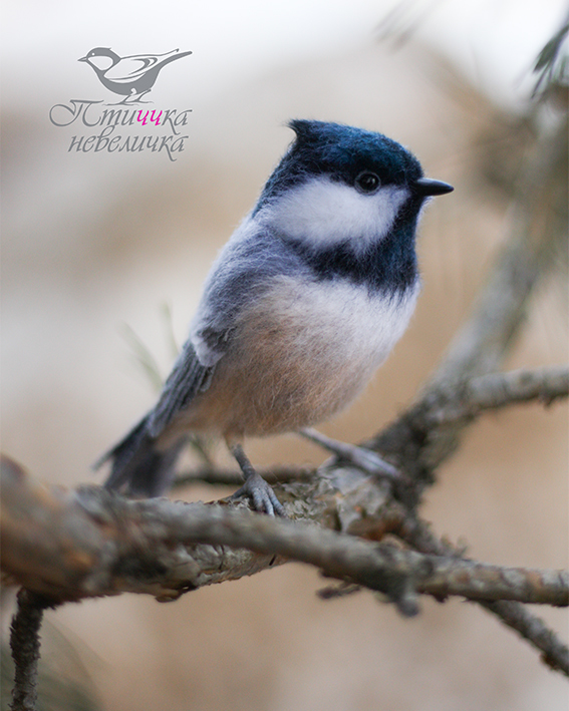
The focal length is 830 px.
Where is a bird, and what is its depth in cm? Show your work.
Location: (290, 306)
Edges: (158, 495), (398, 143)
Span in pixels = √((398 - 158)² + (495 - 143)²) = 426 px
Physical span ≈ 8.9 cm
Distance from the camera = focal length × physical span / span in pixels = 830 × 8.9 / 426 = 17.3 cm
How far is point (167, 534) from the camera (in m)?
0.112
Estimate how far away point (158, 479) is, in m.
0.226
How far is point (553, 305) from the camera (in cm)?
25.2
